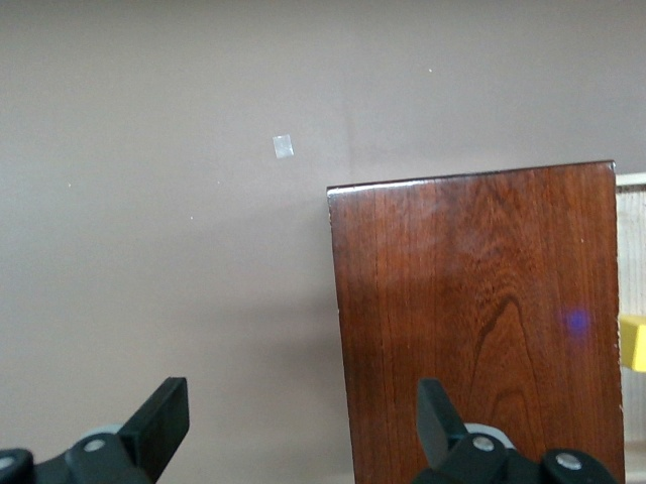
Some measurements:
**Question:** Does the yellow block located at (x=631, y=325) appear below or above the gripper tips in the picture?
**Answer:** Above.

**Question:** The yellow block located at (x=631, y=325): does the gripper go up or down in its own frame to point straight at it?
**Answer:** Down.

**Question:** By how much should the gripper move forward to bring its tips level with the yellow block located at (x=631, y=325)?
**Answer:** 24.3 centimetres.

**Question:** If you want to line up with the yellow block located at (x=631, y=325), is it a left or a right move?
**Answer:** Right.

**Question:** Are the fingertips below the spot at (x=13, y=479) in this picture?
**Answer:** No.

